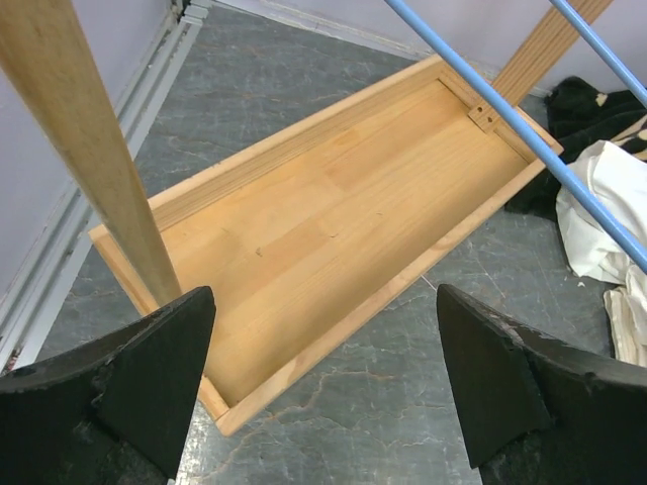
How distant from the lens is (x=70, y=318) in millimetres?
391

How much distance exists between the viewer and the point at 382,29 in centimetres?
64.7

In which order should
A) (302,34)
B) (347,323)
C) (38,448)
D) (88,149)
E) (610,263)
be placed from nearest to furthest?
(38,448) < (88,149) < (347,323) < (610,263) < (302,34)

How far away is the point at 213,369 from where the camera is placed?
0.39 metres

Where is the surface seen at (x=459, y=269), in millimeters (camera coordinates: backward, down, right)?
(-499, 35, 164)

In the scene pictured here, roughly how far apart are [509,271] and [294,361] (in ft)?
1.03

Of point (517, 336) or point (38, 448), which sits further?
point (517, 336)

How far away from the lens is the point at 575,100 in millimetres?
639

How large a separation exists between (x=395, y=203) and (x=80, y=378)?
47.4 centimetres

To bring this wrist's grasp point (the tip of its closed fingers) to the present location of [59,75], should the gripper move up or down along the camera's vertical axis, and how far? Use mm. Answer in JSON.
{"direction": "up", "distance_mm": 56}

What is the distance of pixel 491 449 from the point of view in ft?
0.32

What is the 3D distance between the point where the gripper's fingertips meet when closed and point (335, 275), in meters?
0.31

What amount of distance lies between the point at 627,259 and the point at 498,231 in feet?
0.52

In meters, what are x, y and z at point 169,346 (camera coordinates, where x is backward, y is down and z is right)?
(-0.106, 0.028, -0.043)

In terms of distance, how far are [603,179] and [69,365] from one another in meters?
0.57

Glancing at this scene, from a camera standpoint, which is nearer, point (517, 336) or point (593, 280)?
point (517, 336)

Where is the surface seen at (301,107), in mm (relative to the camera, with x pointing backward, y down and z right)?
(-571, -195, -40)

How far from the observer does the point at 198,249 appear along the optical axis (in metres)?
0.44

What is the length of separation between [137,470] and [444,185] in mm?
518

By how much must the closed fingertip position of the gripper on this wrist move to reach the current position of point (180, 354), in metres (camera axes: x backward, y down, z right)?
(0.035, 0.014, -0.041)

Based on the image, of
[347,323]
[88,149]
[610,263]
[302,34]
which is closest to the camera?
[88,149]

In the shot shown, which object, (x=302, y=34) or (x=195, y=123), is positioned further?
(x=302, y=34)

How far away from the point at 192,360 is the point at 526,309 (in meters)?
0.47

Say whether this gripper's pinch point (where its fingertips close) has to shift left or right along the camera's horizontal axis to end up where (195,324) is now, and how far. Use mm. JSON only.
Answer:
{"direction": "left", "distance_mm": 41}

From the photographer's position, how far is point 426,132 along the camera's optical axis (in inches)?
23.09

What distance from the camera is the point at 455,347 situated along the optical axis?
125 millimetres

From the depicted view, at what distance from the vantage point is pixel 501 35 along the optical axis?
0.61 meters
